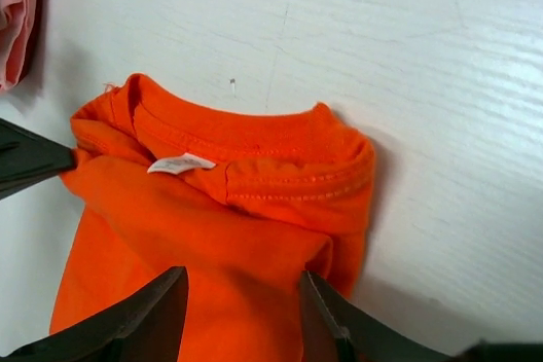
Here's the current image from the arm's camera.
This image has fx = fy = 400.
Query: Would you say the cloth near (278,211) is left or right of the gripper?
Result: right
Query: would 1.6 centimeters of forward travel leave the gripper short of the cloth near (278,211)
Answer yes or no.
Result: yes
